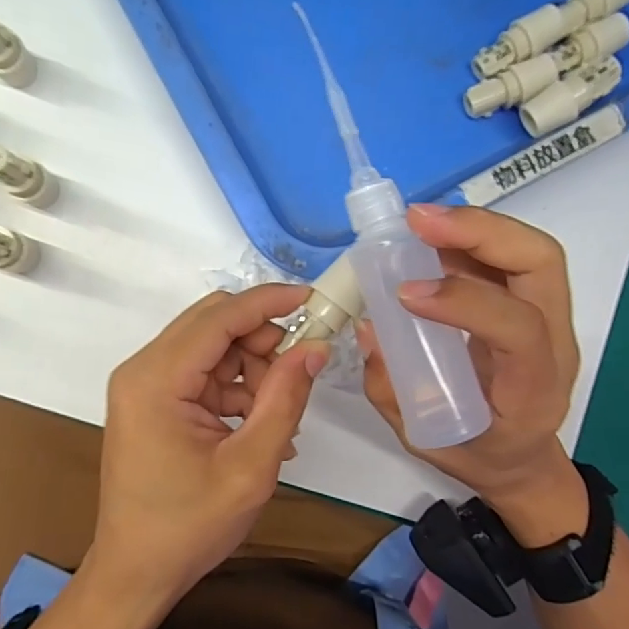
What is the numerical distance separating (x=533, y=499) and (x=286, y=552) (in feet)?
0.999

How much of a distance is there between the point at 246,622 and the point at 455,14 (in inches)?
16.84

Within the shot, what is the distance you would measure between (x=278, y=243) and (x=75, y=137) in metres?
0.139

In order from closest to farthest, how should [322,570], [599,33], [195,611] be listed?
[599,33]
[195,611]
[322,570]

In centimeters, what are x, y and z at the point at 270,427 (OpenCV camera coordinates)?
(-1.6, 4.1, 19.2)

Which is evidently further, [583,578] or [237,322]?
[583,578]

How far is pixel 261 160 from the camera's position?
29.7 cm

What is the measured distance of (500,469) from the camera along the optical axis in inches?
8.30

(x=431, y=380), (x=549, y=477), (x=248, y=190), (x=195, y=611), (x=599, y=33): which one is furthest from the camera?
(x=195, y=611)

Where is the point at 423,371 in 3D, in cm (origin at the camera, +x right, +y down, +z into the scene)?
(3.9, 2.0, 18.6)

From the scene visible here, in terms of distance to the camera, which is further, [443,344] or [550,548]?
[550,548]

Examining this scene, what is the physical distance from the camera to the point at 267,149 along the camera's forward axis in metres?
0.296

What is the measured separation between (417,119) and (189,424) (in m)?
0.229

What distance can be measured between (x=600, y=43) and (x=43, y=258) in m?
0.341

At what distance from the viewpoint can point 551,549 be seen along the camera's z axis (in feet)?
0.817

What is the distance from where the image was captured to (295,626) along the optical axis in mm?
373

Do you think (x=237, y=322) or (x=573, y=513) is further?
(x=573, y=513)

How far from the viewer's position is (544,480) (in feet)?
0.768

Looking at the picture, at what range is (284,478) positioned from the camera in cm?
31.0

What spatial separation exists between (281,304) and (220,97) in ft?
0.504

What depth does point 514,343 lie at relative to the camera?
167 millimetres

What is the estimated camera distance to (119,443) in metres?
0.182

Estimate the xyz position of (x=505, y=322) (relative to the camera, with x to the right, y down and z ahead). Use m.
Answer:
(0.061, 0.002, 0.166)
